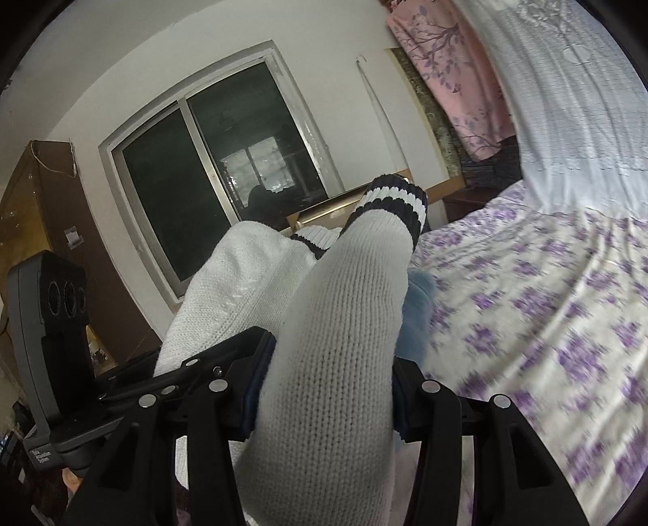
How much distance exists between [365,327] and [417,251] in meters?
0.49

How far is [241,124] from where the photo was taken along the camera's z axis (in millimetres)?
1097

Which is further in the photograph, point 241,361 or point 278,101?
point 278,101

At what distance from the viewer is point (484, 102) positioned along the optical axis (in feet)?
2.19

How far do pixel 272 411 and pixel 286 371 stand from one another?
0.01 m

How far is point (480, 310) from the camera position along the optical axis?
0.30 meters

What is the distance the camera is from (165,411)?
0.07 metres

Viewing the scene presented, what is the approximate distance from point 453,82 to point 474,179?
1.716ft

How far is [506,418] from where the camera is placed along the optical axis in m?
0.06

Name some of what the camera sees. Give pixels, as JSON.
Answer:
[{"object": "window", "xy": [219, 170]}, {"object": "bed", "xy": [547, 308]}, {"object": "blue towel", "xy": [417, 308]}]

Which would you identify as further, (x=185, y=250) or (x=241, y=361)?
(x=185, y=250)

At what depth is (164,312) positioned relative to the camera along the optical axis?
4.146 ft

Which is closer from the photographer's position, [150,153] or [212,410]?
[212,410]

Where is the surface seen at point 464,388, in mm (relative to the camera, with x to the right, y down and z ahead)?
(149, 122, 219)

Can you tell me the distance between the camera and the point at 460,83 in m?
0.73

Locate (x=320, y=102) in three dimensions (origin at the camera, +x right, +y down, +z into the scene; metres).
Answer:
(-0.028, -0.858, 1.025)

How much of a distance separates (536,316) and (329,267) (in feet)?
0.99

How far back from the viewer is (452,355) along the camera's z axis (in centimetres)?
26.8
